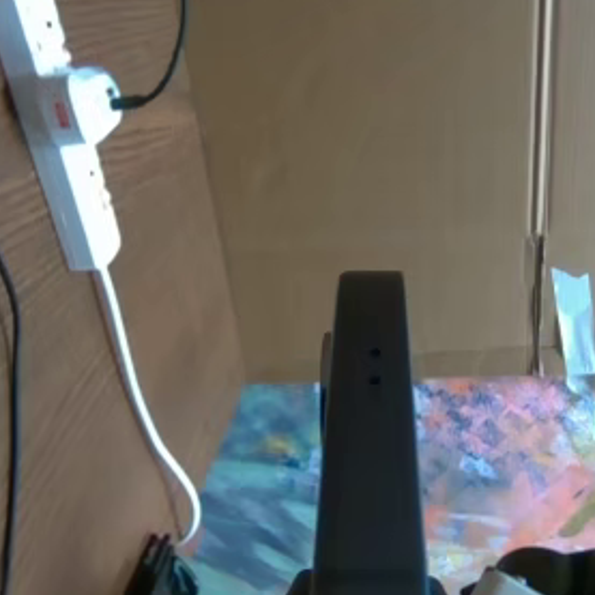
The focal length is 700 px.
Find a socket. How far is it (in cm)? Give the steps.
Pixel: (61, 93)
Opposite edges: (26, 134), (110, 108)
Span in the image = sqrt((110 - 26)^2 + (134 - 108)^2) = 88 px
Actual span: about 6.3 cm
Distance from the camera = focal length * actual span / span in the image = 700 * 6.3 / 88 = 50.1 cm
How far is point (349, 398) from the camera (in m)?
0.095
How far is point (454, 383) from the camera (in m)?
1.078
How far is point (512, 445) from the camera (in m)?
1.128
